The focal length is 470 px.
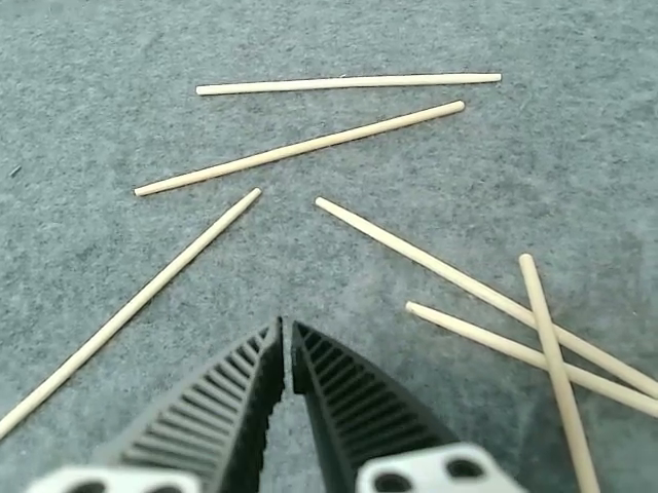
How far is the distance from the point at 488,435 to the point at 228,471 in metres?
0.101

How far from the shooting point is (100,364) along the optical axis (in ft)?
0.541

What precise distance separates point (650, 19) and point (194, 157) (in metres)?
0.230

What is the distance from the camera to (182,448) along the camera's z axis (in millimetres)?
80

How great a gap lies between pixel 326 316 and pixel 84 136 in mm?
142

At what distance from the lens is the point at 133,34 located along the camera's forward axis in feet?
0.813

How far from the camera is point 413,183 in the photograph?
19.0 centimetres

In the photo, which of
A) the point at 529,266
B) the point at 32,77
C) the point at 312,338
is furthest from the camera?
the point at 32,77

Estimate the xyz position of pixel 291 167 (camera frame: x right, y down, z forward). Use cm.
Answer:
(-1.2, -3.1, 19.6)

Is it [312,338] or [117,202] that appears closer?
[312,338]

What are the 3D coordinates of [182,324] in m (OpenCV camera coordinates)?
(-0.049, 0.030, 0.169)

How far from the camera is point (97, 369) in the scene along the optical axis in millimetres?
164

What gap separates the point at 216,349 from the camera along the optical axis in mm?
165

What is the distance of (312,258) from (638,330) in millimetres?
116

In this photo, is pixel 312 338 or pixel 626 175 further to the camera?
pixel 626 175

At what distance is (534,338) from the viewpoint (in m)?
0.159

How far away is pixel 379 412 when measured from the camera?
90 mm

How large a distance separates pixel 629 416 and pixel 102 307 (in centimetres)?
18.3

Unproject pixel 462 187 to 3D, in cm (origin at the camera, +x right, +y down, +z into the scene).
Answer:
(5.8, -2.2, 18.8)

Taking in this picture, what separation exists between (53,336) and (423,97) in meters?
0.179

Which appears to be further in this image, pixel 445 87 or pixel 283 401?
pixel 445 87

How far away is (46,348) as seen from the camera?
169mm

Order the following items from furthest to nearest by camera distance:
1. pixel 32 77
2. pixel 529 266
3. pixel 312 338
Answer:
1. pixel 32 77
2. pixel 529 266
3. pixel 312 338
